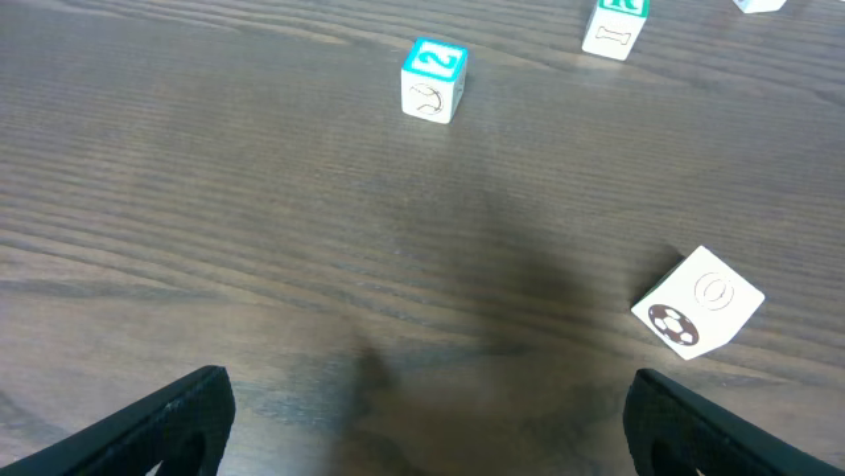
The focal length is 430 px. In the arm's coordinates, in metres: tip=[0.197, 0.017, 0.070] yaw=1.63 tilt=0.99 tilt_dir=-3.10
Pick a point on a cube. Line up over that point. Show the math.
Cube: pixel (436, 64)
Where the gripper would land: (416, 433)
Offset right in the image ≈ 0.007 m
Offset up in the image ≈ 0.174 m
Image right, in the arm's axes = (cos(yaw), sin(yaw)) = (cos(1.63), sin(1.63)) = (-0.059, 0.998)
Image up, in the arm's axes = (-sin(yaw), cos(yaw)) = (-0.998, -0.059)
Move = offset right × image right + offset up × image up = 0.007 × (-0.059, 0.998) + 0.174 × (-0.998, -0.059) = (-0.174, -0.003) m
Target = tip + move = (0.197, 0.017) + (-0.174, -0.003) = (0.023, 0.014) m
Length of the move = √((-0.174)² + (-0.003)²) = 0.174 m
Lined up before the move (within 0.02 m)? 0.174 ≥ 0.02, so no
